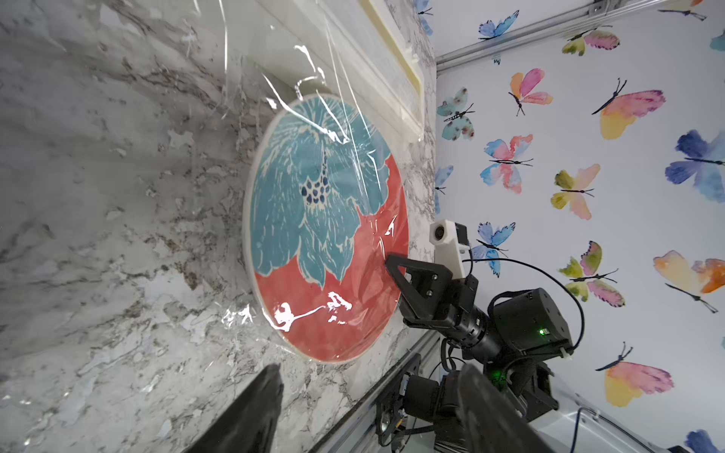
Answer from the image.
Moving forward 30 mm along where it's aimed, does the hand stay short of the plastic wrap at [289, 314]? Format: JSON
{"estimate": true}
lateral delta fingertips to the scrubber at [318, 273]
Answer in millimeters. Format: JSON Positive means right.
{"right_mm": null}
